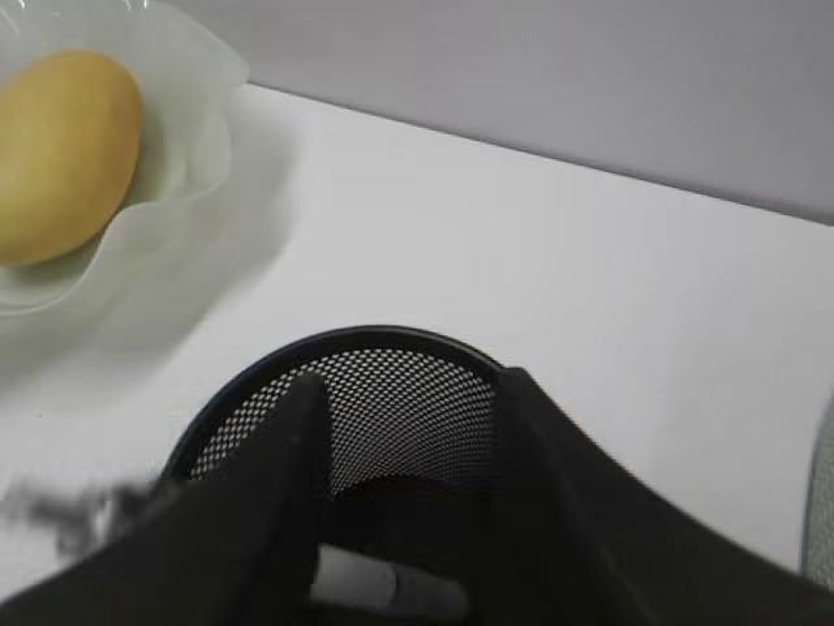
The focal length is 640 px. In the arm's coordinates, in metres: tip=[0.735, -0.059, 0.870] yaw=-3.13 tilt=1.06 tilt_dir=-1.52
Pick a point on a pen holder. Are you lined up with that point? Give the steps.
Pen holder: at (391, 378)
Going straight down, the gripper lands at: (429, 543)
Error right in the picture: about -0.007 m
Error up in the picture: about 0.027 m
Picture right, in the arm's axes = (cos(yaw), sin(yaw)) = (cos(-3.13), sin(-3.13)) = (-1.000, -0.012)
Picture up, in the arm's axes = (-sin(yaw), cos(yaw)) = (0.012, -1.000)
Move = error right * picture right + error up * picture up = -0.007 * (-1.000, -0.012) + 0.027 * (0.012, -1.000) = (0.007, -0.027) m
New position = tip + move = (0.735, -0.059) + (0.007, -0.027) = (0.742, -0.086) m
Distance to move = sqrt(0.007^2 + (-0.027)^2) = 0.028 m
Lined up (within 0.02 m)? 0.028 >= 0.02, so no
